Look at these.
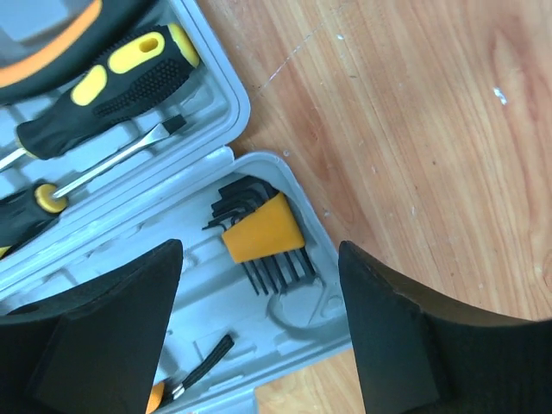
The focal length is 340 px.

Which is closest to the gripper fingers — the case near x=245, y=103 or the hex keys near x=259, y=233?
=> hex keys
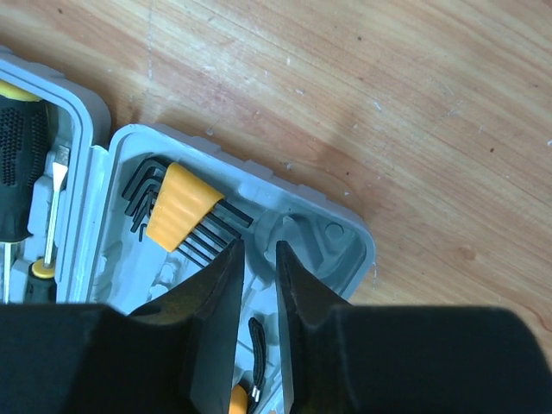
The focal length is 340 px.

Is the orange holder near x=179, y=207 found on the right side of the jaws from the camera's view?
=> no
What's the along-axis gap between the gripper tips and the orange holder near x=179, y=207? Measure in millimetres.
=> 14
